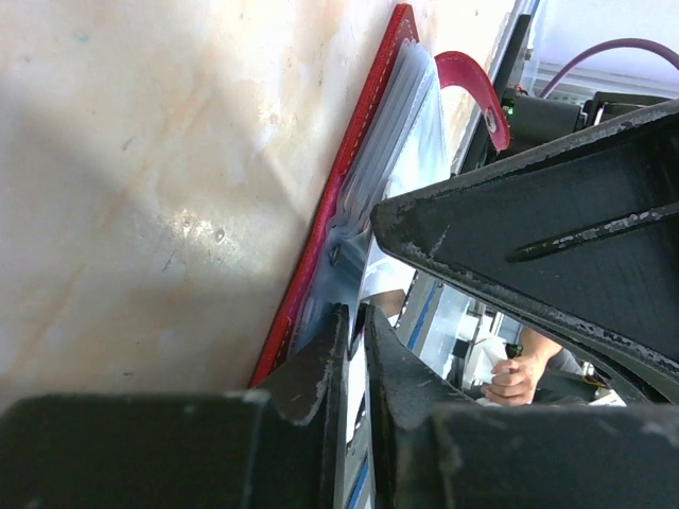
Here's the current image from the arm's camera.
### Tell me the distance from the camera to point (295, 127). (in cm) Tell me briefly.
Roughly 10.5 cm.

### Tell me the distance from the camera to point (253, 260). (in cm) Tell me briefly.
Roughly 10.6 cm.

### Tell me the distance from the camera to point (544, 234). (in cm) Tell me briefly.
Roughly 11.2 cm.

### Tell me the distance from the camera to point (633, 396). (in cm) Tell me briefly.
Roughly 12.5 cm.

